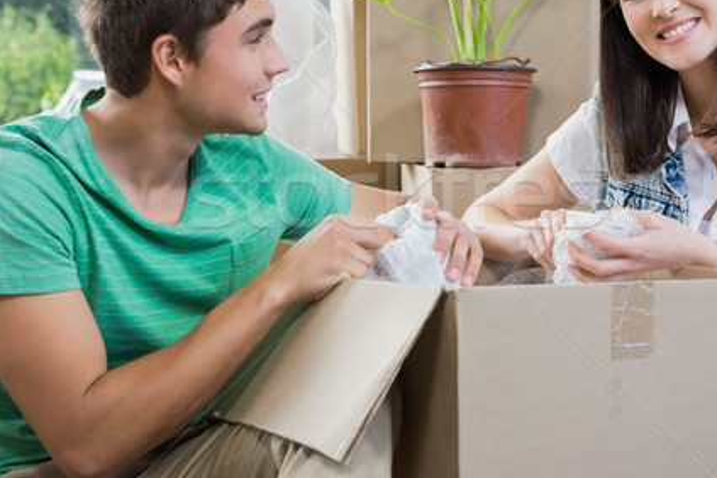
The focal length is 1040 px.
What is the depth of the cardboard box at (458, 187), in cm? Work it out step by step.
Opposite edges: (399, 167), (514, 171)
True span: about 18.1 cm
Span in pixels = sqrt((514 - 399)^2 + (171 - 167)^2) = 115 px
Depth = focal length * true span / span in pixels = 1040 * 18.1 / 115 = 163.7 cm
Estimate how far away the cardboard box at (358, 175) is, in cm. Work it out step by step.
Opposite edges: (316, 160), (400, 176)
True span: about 15.4 cm
Span in pixels = sqrt((400 - 316)^2 + (176 - 160)^2) = 86 px
Depth = focal length * true span / span in pixels = 1040 * 15.4 / 86 = 186.2 cm
